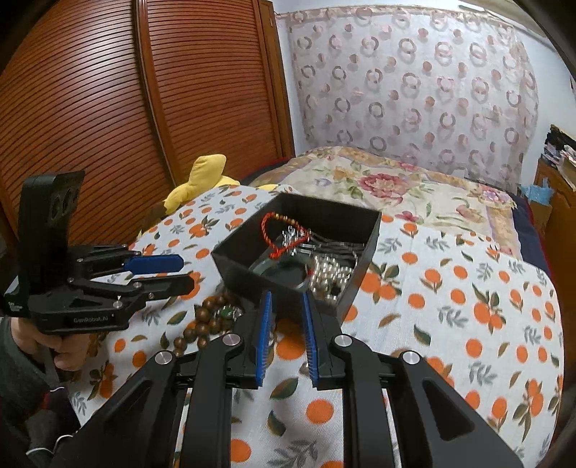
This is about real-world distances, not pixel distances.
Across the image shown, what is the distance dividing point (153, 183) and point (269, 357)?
863 mm

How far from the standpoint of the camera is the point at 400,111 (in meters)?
1.465

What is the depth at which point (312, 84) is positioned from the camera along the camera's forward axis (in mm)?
1732

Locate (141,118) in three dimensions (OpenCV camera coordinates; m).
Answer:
(-0.560, -0.480, 0.619)

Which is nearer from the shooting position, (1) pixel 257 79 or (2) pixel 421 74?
(1) pixel 257 79

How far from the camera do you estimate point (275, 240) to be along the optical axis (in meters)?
0.291

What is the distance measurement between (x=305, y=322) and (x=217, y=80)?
109.8 centimetres

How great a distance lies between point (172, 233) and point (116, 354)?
228 mm

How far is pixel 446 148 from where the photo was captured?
1.391 m

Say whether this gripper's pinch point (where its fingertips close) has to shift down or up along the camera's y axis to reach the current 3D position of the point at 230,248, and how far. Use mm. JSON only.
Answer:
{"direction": "up", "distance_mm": 31}

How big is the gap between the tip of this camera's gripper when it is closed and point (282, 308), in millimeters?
62

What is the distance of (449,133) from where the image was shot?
1.300 metres

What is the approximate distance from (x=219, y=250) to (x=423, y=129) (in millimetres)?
1982

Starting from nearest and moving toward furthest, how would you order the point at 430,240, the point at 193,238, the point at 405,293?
the point at 405,293 < the point at 430,240 < the point at 193,238

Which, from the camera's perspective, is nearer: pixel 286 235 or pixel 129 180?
pixel 286 235

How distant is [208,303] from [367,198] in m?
0.844

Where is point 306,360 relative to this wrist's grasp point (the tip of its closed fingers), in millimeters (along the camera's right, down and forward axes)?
(15, 62, 38)

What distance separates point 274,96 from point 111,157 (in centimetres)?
93.9

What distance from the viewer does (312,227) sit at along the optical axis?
27.5 cm

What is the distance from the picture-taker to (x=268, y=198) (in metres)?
0.396

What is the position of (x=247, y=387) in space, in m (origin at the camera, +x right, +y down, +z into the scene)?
(-0.014, 0.052, 0.067)

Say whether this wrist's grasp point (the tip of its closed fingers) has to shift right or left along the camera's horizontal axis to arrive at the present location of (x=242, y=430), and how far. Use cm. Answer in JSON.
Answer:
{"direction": "left", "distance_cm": 3.6}

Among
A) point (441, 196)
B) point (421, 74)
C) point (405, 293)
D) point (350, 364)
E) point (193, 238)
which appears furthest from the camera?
point (421, 74)

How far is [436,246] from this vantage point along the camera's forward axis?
241mm

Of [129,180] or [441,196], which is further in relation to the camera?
[441,196]

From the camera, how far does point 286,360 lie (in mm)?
169

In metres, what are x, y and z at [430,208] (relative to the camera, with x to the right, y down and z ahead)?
(0.608, -0.148, 0.791)
